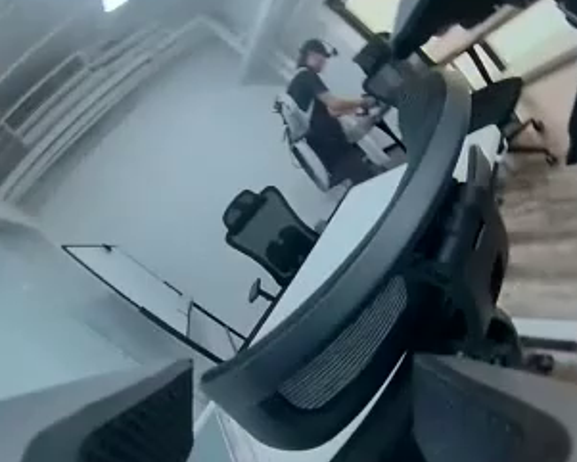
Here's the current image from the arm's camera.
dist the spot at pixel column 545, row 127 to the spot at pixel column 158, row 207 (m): 3.3
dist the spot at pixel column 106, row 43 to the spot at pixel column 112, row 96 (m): 0.6
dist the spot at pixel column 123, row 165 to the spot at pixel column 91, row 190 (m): 0.4
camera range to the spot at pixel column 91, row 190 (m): 2.6
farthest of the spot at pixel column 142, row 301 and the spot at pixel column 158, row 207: spot at pixel column 158, row 207
